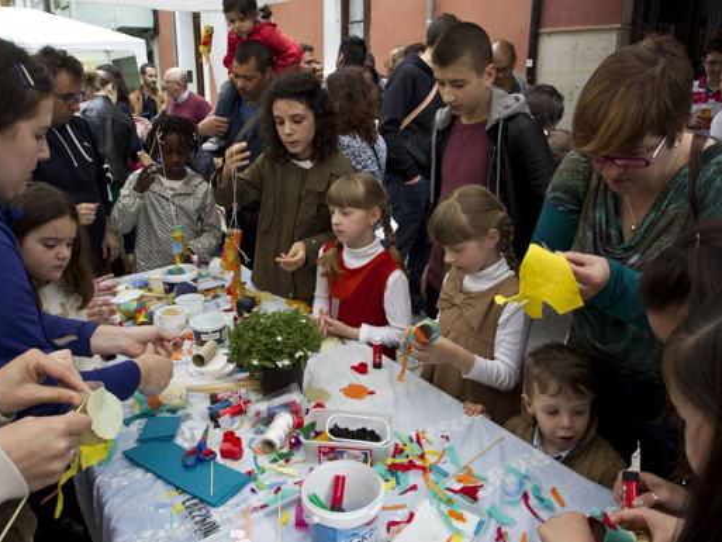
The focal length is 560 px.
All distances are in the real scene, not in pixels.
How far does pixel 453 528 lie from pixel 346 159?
69.2 inches

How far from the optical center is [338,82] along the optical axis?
3427 mm

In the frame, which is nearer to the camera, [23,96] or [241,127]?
[23,96]

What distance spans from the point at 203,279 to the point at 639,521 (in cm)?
202

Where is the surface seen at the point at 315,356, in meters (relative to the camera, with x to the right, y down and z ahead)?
(-0.16, 0.30, 1.94)

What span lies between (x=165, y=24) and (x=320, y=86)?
15172 millimetres

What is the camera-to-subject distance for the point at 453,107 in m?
2.67

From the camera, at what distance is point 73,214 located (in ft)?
6.69

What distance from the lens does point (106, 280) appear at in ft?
8.76

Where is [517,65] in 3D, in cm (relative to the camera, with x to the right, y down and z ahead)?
(207, -274, 759)

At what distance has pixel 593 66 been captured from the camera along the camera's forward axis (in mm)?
6772

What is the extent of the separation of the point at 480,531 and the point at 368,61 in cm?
580

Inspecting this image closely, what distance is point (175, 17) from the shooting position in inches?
565

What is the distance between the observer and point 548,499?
4.28 ft

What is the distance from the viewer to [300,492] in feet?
4.04

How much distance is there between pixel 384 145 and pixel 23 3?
22131mm

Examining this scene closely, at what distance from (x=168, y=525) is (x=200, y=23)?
47.7 feet

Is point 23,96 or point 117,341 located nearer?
point 23,96

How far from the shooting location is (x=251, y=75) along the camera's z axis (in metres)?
3.19

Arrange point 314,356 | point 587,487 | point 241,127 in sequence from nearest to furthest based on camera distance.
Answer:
1. point 587,487
2. point 314,356
3. point 241,127

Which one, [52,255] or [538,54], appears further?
[538,54]

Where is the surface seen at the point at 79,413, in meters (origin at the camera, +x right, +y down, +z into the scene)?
(-0.56, 0.28, 1.10)

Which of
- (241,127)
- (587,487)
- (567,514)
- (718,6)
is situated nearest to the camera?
(567,514)
